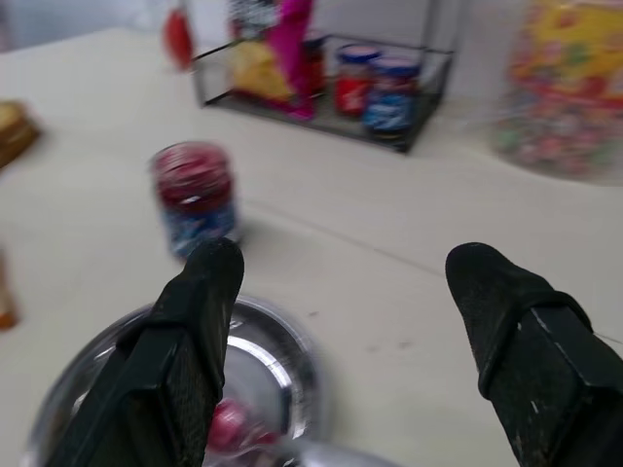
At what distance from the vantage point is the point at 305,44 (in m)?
0.49

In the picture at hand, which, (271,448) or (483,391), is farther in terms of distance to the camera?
(271,448)

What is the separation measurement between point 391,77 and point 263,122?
0.17 meters

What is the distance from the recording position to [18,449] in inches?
7.68

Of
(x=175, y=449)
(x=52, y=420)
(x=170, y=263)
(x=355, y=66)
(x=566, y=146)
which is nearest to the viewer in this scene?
(x=175, y=449)

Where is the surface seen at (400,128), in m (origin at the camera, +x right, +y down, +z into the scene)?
(0.108, -0.123, 0.443)

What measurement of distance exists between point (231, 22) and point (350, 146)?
20.7cm

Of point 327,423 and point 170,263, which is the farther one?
point 170,263

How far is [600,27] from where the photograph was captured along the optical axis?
12.78 inches

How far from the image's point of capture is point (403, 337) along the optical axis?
24.4cm

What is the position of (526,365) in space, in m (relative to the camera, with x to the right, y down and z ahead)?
(0.039, 0.023, 0.068)

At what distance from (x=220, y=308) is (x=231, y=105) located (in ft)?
1.62

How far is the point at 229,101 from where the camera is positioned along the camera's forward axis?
1.777ft

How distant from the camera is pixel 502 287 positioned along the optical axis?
0.08 m

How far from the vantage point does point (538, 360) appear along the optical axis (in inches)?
2.54

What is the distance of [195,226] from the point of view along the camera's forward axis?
0.27 meters

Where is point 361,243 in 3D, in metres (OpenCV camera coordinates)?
(0.045, 0.008, 0.320)

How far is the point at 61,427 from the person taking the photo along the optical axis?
18.2 centimetres

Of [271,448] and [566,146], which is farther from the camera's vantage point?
[566,146]

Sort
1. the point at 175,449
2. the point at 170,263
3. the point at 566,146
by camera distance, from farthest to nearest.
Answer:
the point at 566,146 → the point at 170,263 → the point at 175,449

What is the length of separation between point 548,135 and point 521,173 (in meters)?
0.04

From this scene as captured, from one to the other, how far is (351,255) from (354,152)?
0.562ft

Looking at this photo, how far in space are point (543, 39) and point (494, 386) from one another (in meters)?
0.39
